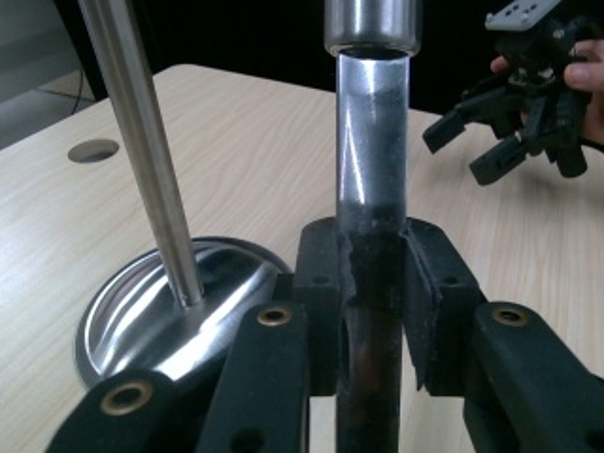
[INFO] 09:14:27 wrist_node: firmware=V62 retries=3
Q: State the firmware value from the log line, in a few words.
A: V62
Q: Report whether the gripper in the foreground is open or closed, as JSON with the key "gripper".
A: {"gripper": "closed"}
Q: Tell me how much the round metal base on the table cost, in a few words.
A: Can't tell from the photo.
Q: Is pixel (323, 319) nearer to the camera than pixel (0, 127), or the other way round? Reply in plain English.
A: Pixel (323, 319), by the look of it.
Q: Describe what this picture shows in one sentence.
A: A black gripper holds an upright shiny cylindrical object above a light wood-grain table, with a metal pole on a round base to the left and a hand holding another black gripper at the upper right.
